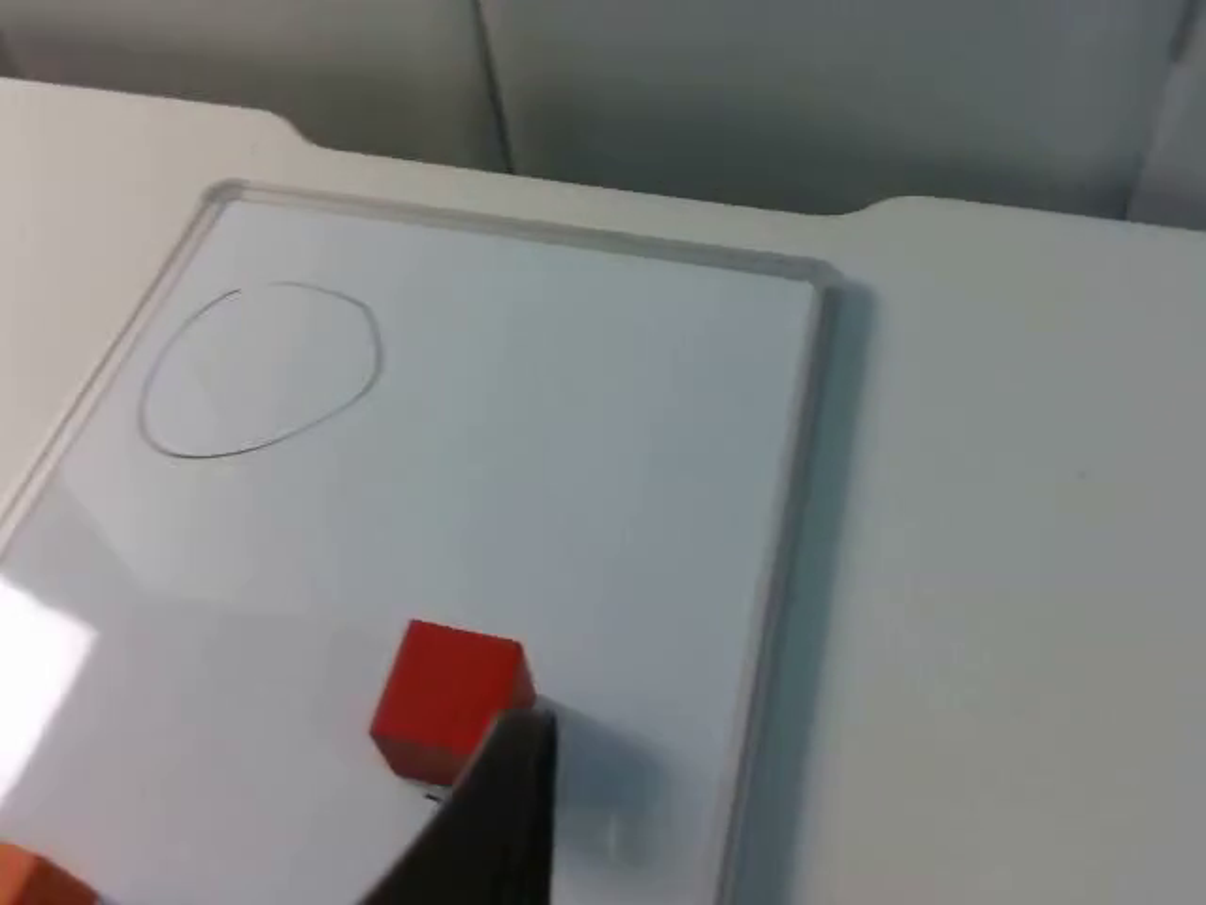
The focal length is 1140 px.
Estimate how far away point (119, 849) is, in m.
0.481
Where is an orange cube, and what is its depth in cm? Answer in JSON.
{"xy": [31, 877], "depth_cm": 43.8}
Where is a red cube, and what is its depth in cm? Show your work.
Pixel: (455, 677)
Edges: (429, 783), (479, 635)
Size in pixels = √((479 − 429)² + (783 − 635)²) = 156 px
Actual size ≈ 6.6 cm
Distance = focal length × actual size ÷ size in pixels = 1140 × 6.6 ÷ 156 = 48.2 cm
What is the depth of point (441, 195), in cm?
71.8
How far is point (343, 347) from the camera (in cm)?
63.6
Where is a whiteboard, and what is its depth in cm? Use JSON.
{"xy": [366, 423], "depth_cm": 60.2}
